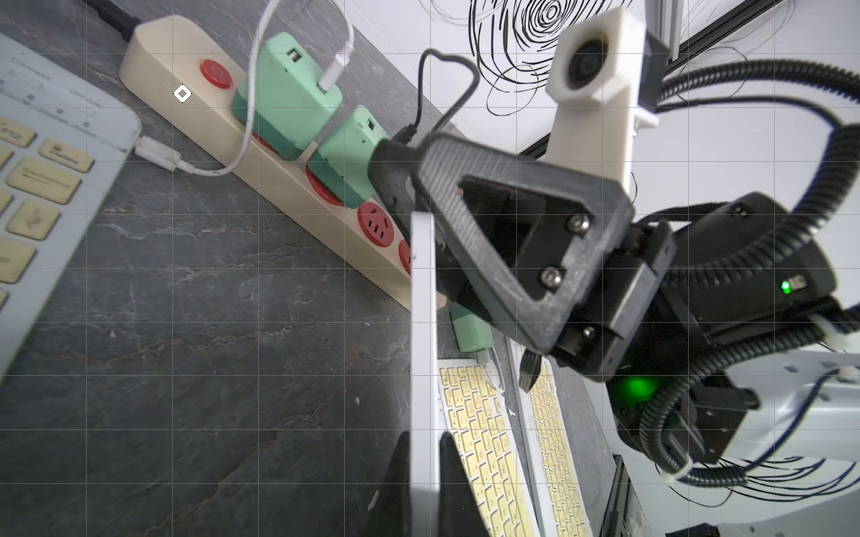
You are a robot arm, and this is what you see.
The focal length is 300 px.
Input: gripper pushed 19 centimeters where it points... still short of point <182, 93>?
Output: No.
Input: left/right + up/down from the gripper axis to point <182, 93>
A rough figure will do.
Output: 13 centimeters left / 10 centimeters up.
